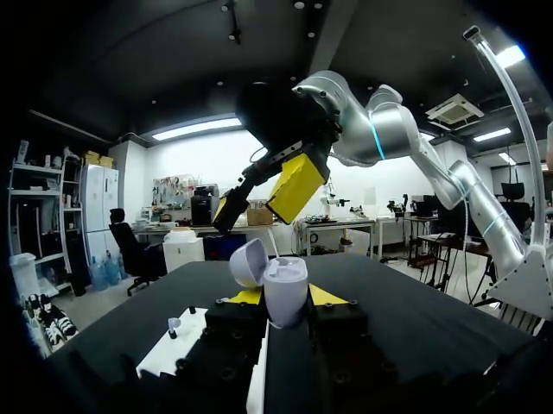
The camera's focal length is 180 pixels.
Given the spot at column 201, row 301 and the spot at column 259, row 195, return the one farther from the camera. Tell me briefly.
The spot at column 259, row 195, by depth.
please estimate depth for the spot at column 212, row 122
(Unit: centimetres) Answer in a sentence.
I'd estimate 256 centimetres.
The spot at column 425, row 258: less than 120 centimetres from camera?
nope
